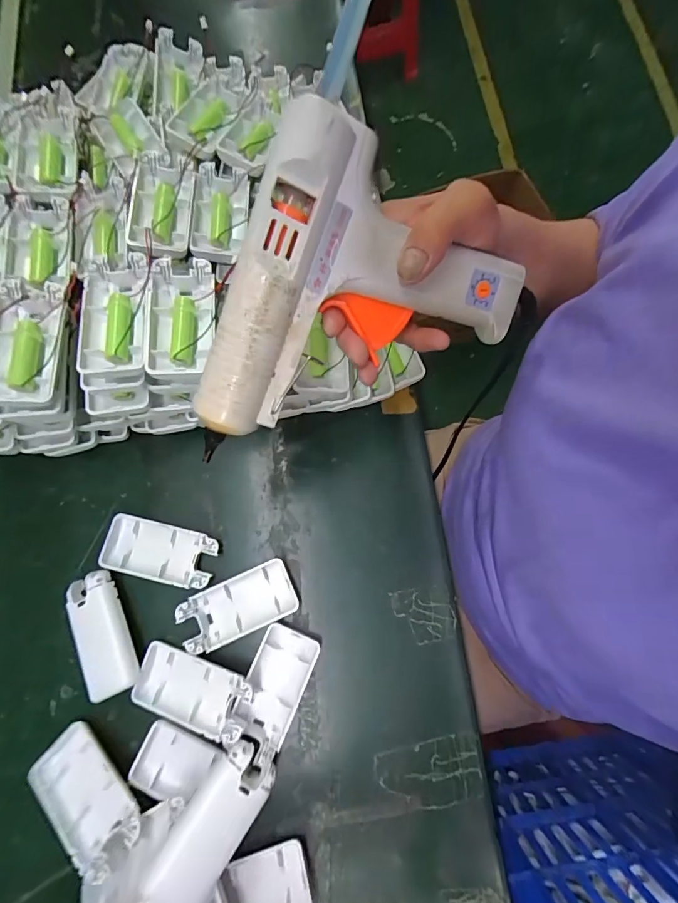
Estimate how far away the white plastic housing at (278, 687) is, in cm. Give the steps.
Opposite edges: (312, 638), (269, 747)
Actual span: about 9.2 cm
Span in pixels = sqrt((312 - 269)^2 + (747 - 638)^2) = 117 px
Focal length: about 400 px
Distance from the camera = focal length * actual span / span in pixels = 400 * 9.2 / 117 = 31.5 cm
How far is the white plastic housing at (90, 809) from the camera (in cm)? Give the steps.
Opposite edges: (47, 749), (115, 867)
Actual span: about 9.8 cm
Span in pixels = sqrt((115 - 47)^2 + (867 - 749)^2) = 136 px
Distance from the camera = focal length * actual span / span in pixels = 400 * 9.8 / 136 = 28.8 cm
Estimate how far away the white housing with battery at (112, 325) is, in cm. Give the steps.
Opposite edges: (131, 252), (125, 377)
Actual span: about 8.9 cm
Span in pixels = sqrt((131 - 125)^2 + (377 - 252)^2) = 125 px
Distance from the camera = focal length * actual span / span in pixels = 400 * 8.9 / 125 = 28.5 cm
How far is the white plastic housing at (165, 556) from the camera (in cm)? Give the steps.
Opposite edges: (101, 548), (211, 574)
Actual span: about 9.6 cm
Span in pixels = sqrt((211 - 101)^2 + (574 - 548)^2) = 113 px
Distance from the camera = focal length * actual span / span in pixels = 400 * 9.6 / 113 = 34.0 cm
